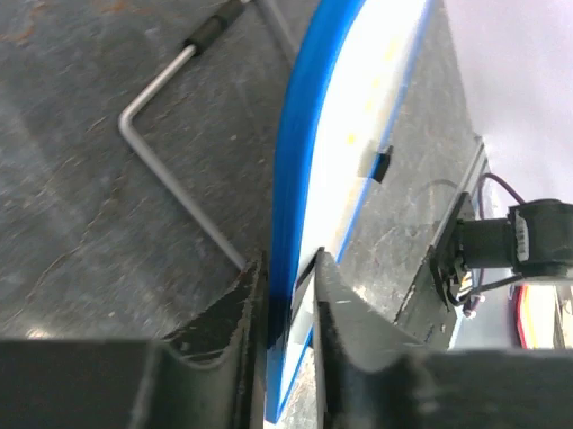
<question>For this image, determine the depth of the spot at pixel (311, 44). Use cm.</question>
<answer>Looks like 6.6 cm.</answer>
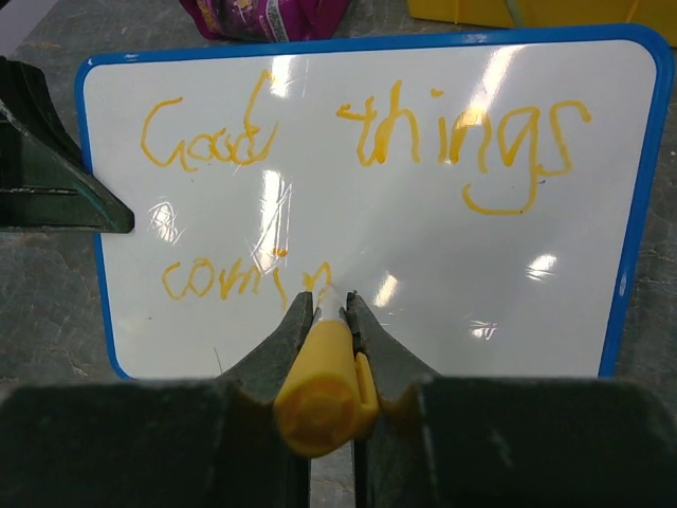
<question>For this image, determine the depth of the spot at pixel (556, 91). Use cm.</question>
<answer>Looks like 16.5 cm.</answer>
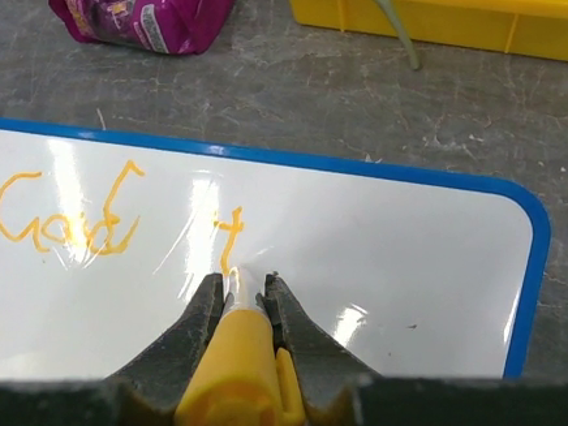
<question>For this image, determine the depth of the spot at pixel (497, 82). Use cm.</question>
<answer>Looks like 38.2 cm.</answer>
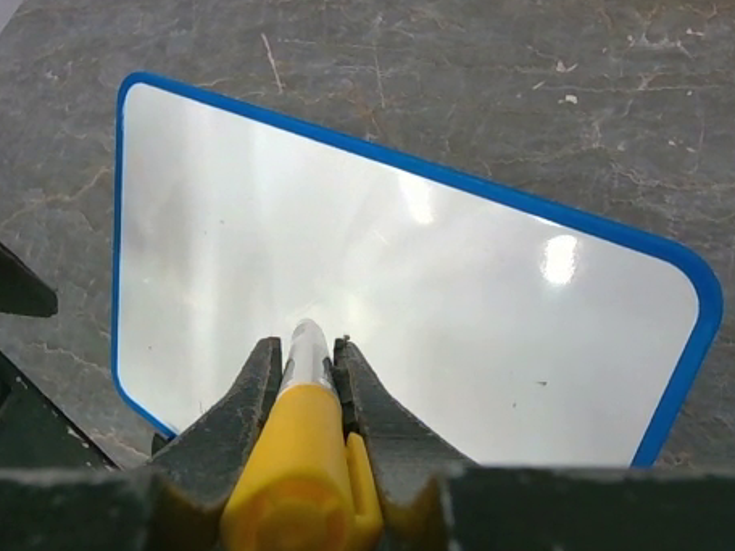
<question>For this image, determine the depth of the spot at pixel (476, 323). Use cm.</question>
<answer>Looks like 24.2 cm.</answer>
